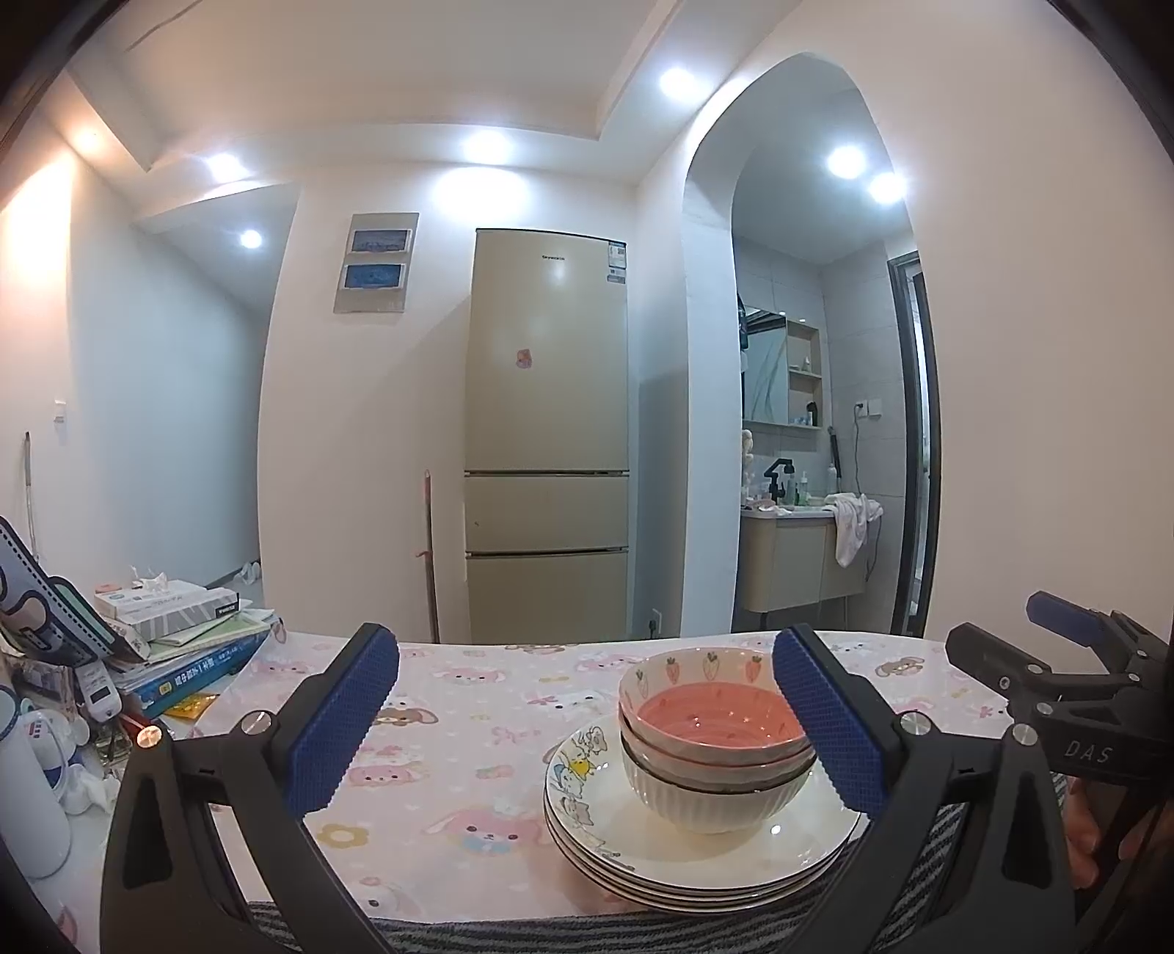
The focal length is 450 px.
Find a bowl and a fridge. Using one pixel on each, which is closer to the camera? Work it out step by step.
Bowl: at (703, 813), depth ≈ 17.8 cm
Fridge: at (548, 310), depth ≈ 135.7 cm
Comparison: 17.8 < 135.7
Answer: bowl
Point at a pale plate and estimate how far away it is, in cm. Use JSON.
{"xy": [593, 800], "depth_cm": 24.5}
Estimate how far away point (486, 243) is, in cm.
128.5
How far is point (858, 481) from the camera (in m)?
2.148
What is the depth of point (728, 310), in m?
1.613
